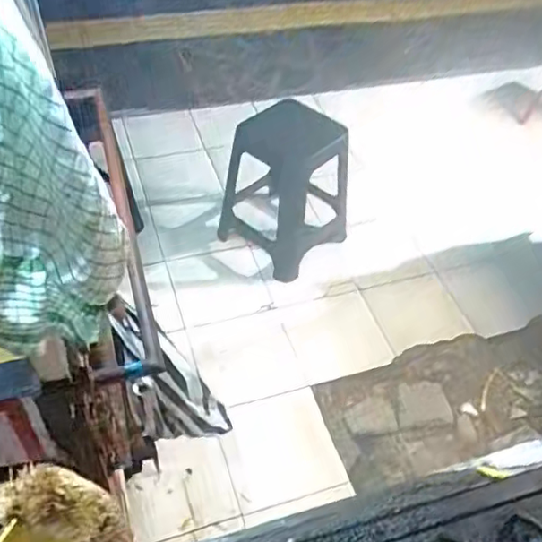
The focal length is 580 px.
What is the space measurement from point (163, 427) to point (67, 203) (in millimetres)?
925

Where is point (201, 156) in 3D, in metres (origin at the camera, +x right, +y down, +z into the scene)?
(-0.267, -0.438, 2.236)

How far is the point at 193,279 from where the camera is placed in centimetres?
183.8

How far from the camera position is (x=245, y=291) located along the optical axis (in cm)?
184.2

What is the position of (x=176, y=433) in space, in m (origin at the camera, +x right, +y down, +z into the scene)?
(-0.202, 0.347, 1.254)

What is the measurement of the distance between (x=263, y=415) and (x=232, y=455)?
0.132 m

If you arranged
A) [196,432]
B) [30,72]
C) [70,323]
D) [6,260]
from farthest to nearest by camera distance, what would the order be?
1. [196,432]
2. [70,323]
3. [6,260]
4. [30,72]

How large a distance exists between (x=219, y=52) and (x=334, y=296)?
124.7 cm

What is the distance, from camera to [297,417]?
5.079ft

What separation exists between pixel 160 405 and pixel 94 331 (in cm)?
72.9

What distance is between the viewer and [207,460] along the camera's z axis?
57.65 inches

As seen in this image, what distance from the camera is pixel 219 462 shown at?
1469mm

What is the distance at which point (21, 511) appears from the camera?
0.407 metres

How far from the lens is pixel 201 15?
251.9cm

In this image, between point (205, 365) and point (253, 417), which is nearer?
point (253, 417)

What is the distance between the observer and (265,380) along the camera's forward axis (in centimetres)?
174.8

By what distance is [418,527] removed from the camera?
563mm

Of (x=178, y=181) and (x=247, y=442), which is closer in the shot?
(x=247, y=442)

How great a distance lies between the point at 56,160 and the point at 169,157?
1.832 meters

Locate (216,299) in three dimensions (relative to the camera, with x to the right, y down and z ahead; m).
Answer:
(-0.169, 0.089, 1.815)

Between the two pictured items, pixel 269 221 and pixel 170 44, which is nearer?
pixel 269 221

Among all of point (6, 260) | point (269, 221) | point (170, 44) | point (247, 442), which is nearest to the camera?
point (6, 260)

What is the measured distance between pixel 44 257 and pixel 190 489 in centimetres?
115.4
